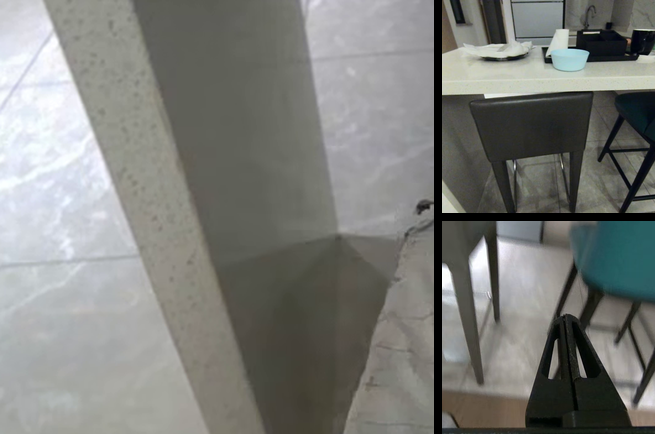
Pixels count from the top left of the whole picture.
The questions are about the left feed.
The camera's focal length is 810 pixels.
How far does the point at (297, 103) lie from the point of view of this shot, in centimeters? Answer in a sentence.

The point at (297, 103) sits 88.3 cm from the camera.

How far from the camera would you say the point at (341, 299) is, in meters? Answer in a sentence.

The distance from the camera to the point at (341, 299) is 1.121 m.

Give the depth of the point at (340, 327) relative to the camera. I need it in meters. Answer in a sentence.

The depth of the point at (340, 327) is 1.082 m.

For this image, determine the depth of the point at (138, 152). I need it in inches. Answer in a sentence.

The point at (138, 152) sits 17.5 in from the camera.

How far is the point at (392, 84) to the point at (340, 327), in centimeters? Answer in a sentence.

The point at (340, 327) lies at a distance from the point at (392, 84) of about 65.4 cm.

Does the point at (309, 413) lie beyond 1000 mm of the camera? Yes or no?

No

